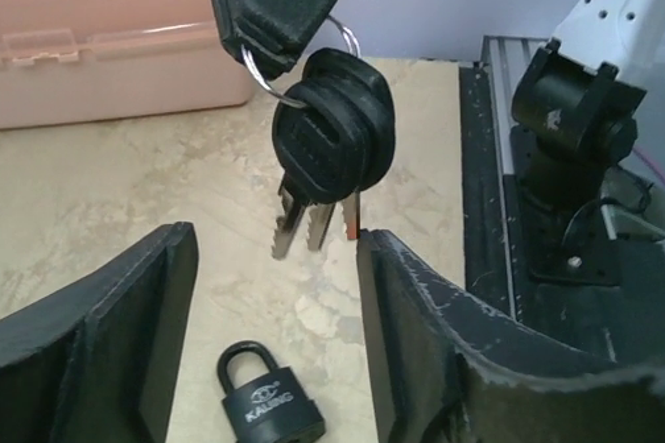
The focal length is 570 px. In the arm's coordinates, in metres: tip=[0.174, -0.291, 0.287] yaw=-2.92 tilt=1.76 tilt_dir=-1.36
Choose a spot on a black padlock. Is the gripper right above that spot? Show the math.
Black padlock: pixel (271, 410)
Going straight down, the gripper lands at: (275, 241)
Offset right in the image ≈ -0.033 m
Offset up in the image ≈ 0.083 m, ignoring height (the point only appears below the landing spot because of the viewpoint)
Image right, in the arm's axes = (cos(yaw), sin(yaw)) = (cos(-2.92), sin(-2.92)) = (-0.976, -0.220)
Image up, in the arm's axes = (-sin(yaw), cos(yaw)) = (0.220, -0.976)
Move = offset right * image right + offset up * image up = -0.033 * (-0.976, -0.220) + 0.083 * (0.220, -0.976) = (0.050, -0.074) m
Target = tip + move = (0.174, -0.291) + (0.050, -0.074) = (0.224, -0.365) m
Distance to move = sqrt(0.050^2 + (-0.074)^2) = 0.089 m
Lined up (within 0.02 m)? 0.089 >= 0.02, so no
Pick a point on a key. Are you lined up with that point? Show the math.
Key: pixel (322, 143)
Going straight down, the gripper lands at: (275, 241)
Offset right in the image ≈ 0.014 m
Offset up in the image ≈ -0.019 m, ignoring height (the point only appears above the landing spot because of the viewpoint)
Image right, in the arm's axes = (cos(yaw), sin(yaw)) = (cos(-2.92), sin(-2.92)) = (-0.976, -0.220)
Image up, in the arm's axes = (-sin(yaw), cos(yaw)) = (0.220, -0.976)
Move = offset right * image right + offset up * image up = 0.014 * (-0.976, -0.220) + (-0.019) * (0.220, -0.976) = (-0.018, 0.015) m
Target = tip + move = (0.174, -0.291) + (-0.018, 0.015) = (0.156, -0.276) m
Distance to move = sqrt((-0.018)^2 + 0.015^2) = 0.023 m
Lined up (within 0.02 m)? 0.023 >= 0.02, so no
